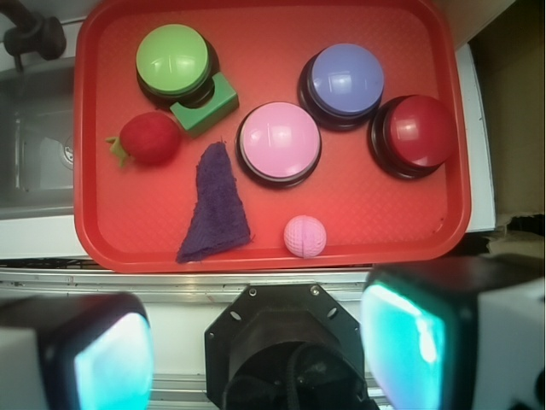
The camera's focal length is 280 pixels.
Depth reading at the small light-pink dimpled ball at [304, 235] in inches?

approx. 10.2 inches

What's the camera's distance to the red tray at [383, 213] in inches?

approx. 11.3 inches

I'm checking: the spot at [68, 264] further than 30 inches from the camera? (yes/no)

no

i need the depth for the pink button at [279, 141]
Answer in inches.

approx. 10.1 inches

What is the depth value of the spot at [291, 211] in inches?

approx. 11.3 inches

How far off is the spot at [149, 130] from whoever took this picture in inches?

approx. 9.9 inches

